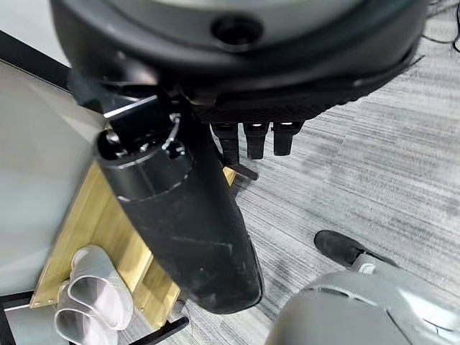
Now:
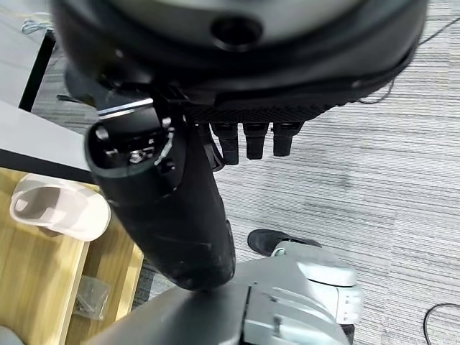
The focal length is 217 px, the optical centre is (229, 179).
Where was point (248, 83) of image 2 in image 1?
on the gripper
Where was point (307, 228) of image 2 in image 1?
[396, 248]
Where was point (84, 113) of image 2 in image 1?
hidden
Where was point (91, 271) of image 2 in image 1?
hidden
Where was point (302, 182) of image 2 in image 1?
[403, 196]
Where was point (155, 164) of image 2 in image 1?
moved
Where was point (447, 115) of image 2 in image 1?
out of view
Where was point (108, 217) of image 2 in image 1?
hidden
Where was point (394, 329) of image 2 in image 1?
out of view
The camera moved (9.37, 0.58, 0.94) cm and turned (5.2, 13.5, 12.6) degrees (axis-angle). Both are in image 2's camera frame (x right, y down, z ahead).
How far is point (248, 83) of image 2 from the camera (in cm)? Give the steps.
Match in image 1: it moves with the camera, so can't triangulate
Depth by eye ≈ 5.5 cm
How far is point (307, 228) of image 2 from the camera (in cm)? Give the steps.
Match in image 1: (396, 248)
Lens distortion: small
Corrected for the turn = (396, 248) rotated by (-5.2, -13.5, -12.6) degrees = (340, 230)
Shift in x = 340 − 307 = 33 px
Pixels from centre = 340 − 229 = 111 px
Depth = (focal length × move right − pixels from centre × move ahead) ÷ shift = (217 × 9.37 − 111 × 0.94) ÷ 33 = (2033.29 − 104.34) ÷ 33 = 1928.95 ÷ 33 = 58.5 cm
